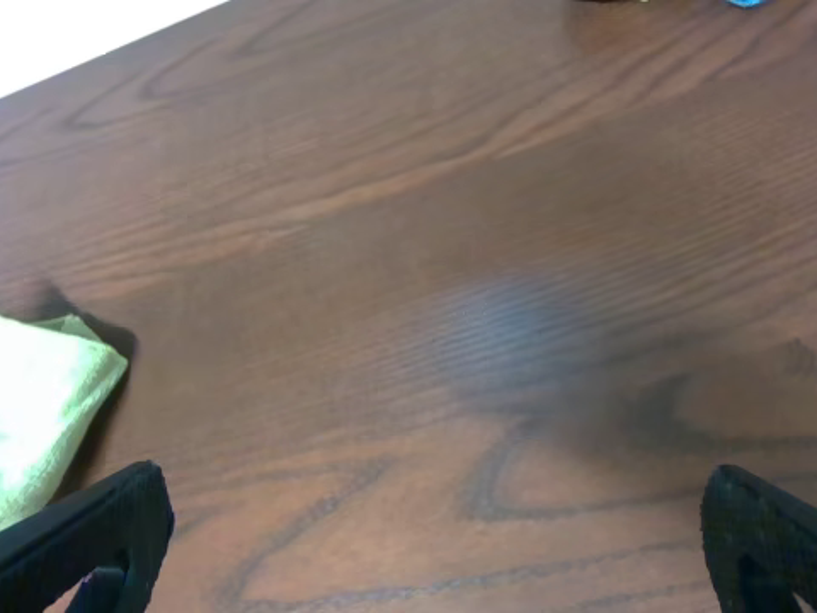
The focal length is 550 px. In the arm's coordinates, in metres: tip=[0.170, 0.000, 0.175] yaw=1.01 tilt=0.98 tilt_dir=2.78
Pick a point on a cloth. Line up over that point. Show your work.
Cloth: at (2, 382)
Going straight down, the gripper lands at: (543, 580)
Gap right in the picture ~ -0.345 m
Gap up in the picture ~ 0.119 m
Picture right, in the arm's axes = (cos(yaw), sin(yaw)) = (cos(1.01), sin(1.01)) = (0.532, 0.847)
Picture up, in the arm's axes = (-sin(yaw), cos(yaw)) = (-0.847, 0.532)
Move = gap right * picture right + gap up * picture up = -0.345 * (0.532, 0.847) + 0.119 * (-0.847, 0.532) = (-0.284, -0.229) m
New position = tip + move = (0.170, 0.000) + (-0.284, -0.229) = (-0.114, -0.229) m
Length of the move = sqrt((-0.284)**2 + (-0.229)**2) = 0.365 m
Already lined up (within 0.02 m)? 0.365 >= 0.02, so no
